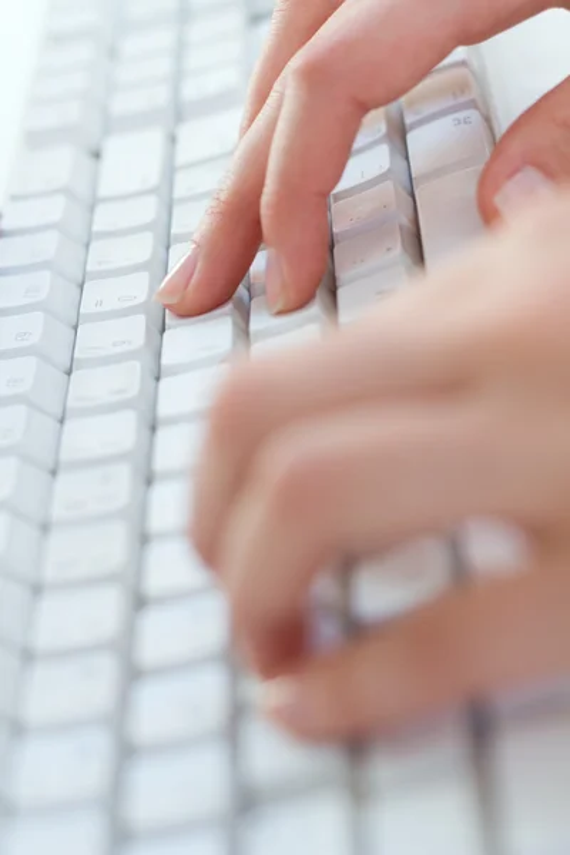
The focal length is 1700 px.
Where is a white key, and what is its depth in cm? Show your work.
Position in the image: (177, 787)
Opposite edges: (120, 808), (230, 768)
Apparent span = sqrt((230 - 120)**2 + (808 - 768)**2) = 117 px
Physical span ~ 1.8 cm
Depth = focal length * physical span / apparent span = 1700 * 1.8 / 117 = 26.2 cm
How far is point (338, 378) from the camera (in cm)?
25.0
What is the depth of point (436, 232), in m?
0.342
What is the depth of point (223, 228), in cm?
36.0
